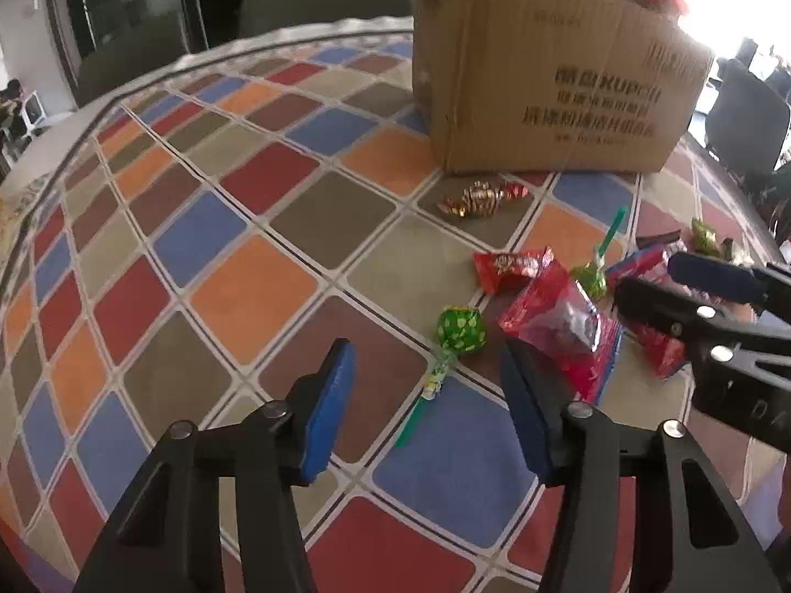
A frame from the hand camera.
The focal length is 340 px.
<question>With respect to the picture, does the green candy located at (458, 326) head down or up to reach the cardboard box located at (535, 72)?</question>
<answer>Up</answer>
<question>Is the green candy under 0.04 m wide?</question>
<answer>Yes</answer>
<question>To be horizontally centred in the wrist-camera photo, does the cardboard box located at (535, 72) need to move right or left?</question>
<answer>Left</answer>
